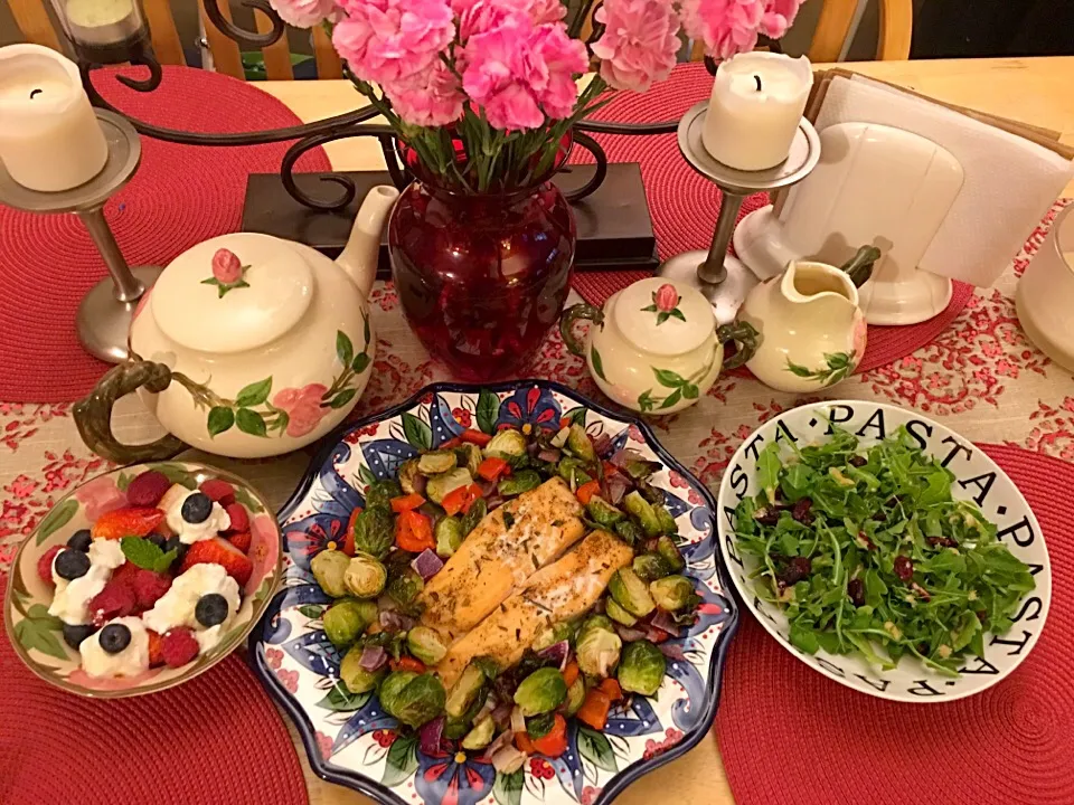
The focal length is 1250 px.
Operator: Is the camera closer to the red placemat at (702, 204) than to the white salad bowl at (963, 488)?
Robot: No
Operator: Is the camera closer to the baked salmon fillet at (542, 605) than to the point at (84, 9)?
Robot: Yes
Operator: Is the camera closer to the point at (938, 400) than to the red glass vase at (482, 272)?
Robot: No
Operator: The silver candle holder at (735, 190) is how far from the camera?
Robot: Maybe 91.6 cm.
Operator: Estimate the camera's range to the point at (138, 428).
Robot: That's 94.9 cm.
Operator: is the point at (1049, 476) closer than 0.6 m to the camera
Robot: No
